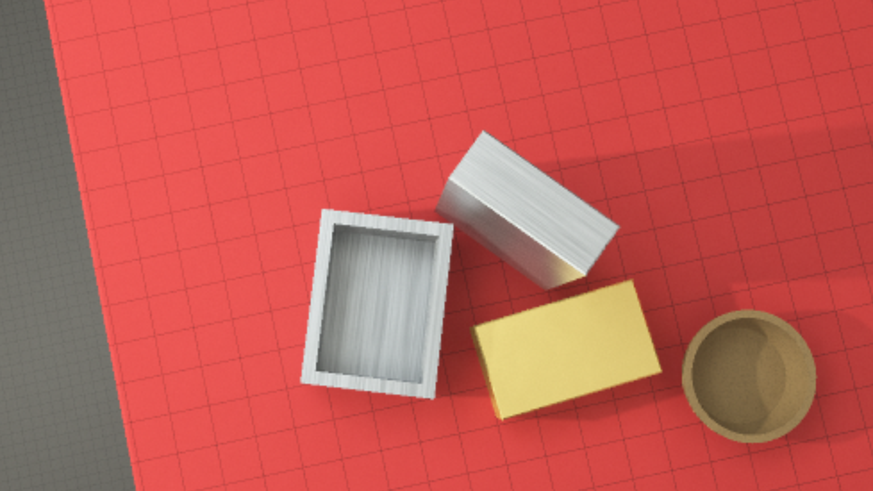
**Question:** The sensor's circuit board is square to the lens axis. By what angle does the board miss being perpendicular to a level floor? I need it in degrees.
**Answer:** 83°

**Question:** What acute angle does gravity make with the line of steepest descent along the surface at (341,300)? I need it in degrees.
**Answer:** 90°

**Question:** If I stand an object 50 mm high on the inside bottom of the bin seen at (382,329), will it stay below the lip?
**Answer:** no

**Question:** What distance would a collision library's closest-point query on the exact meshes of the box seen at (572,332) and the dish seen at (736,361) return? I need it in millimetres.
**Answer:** 11 mm

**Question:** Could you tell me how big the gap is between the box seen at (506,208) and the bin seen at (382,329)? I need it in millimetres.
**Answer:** 5 mm

